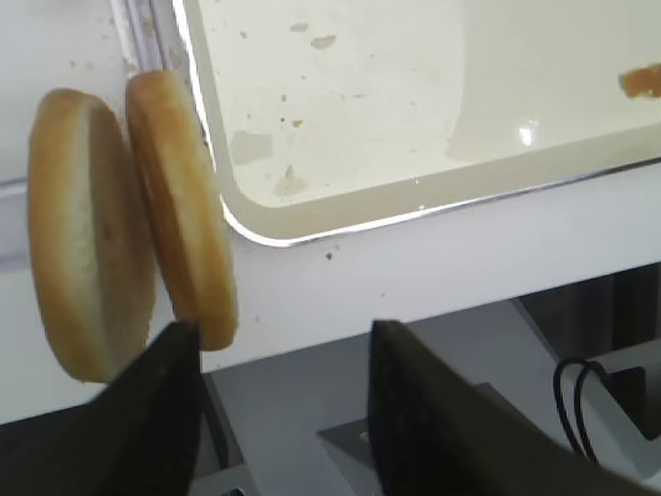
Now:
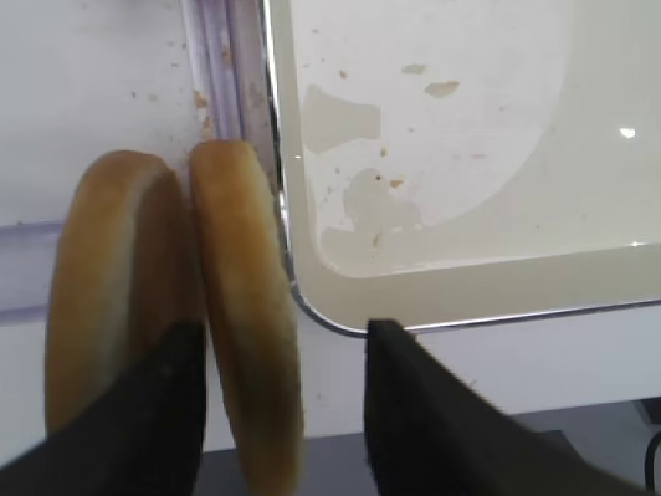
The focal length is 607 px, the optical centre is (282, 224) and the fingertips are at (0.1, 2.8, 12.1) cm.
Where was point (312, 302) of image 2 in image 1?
[239, 221]
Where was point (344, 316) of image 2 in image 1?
[267, 232]
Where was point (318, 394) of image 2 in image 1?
[256, 317]
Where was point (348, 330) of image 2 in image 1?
[272, 245]
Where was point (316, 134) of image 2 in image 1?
[227, 87]
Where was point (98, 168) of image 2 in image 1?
[47, 103]
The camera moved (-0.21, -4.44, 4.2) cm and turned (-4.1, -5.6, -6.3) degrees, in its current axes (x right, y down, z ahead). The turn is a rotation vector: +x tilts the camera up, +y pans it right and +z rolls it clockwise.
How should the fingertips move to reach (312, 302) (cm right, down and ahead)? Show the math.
Same point in image 1: (239, 221)
Lens distortion: small
With the camera's turn undone = (239, 221) rotated by (4.1, 5.6, 6.3) degrees = (301, 176)
Parallax in y = 176 - 302 = -126 px
Pixels from centre = 176 - 224 = -48 px
Depth = (focal length * move down - pixels from centre * move ahead) / parallax = (607 * (-4.44) - (-48) * 4.2) / (-126) = (-2695.08 - (-201.6)) / (-126) = -2493.48 / (-126) = 19.8 cm
Right of the camera = (x - centre x) * depth / focal length = (312 - 282) * 19.8 / 607 = 1.0 cm
Down from the camera = (y - centre y) * depth / focal length = (302 - 224) * 19.8 / 607 = 2.5 cm
From the fingertips = (right, down, depth) - fingertips = (1.0, 2.5, 19.8) - (0.1, 2.8, 12.1) = (0.9, -0.3, 7.7) cm
Would closing now pinch that exact spot? no
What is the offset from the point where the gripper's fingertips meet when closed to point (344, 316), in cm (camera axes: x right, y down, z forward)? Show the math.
Same point in image 1: (267, 232)
Lens distortion: small
With the camera's turn undone = (267, 232) rotated by (4.1, 5.6, 6.3) degrees = (328, 190)
Parallax in y = 190 - 316 = -126 px
Pixels from centre = 190 - 224 = -34 px
Depth = (focal length * move down - pixels from centre * move ahead) / parallax = (607 * (-4.44) - (-34) * 4.2) / (-126) = (-2695.08 - (-142.8)) / (-126) = -2552.28 / (-126) = 20.3 cm
Right of the camera = (x - centre x) * depth / focal length = (344 - 282) * 20.3 / 607 = 2.1 cm
Down from the camera = (y - centre y) * depth / focal length = (316 - 224) * 20.3 / 607 = 3.1 cm
From the fingertips = (right, down, depth) - fingertips = (2.1, 3.1, 20.3) - (0.1, 2.8, 12.1) = (2.0, 0.3, 8.2) cm
Would closing now pinch that exact spot? no
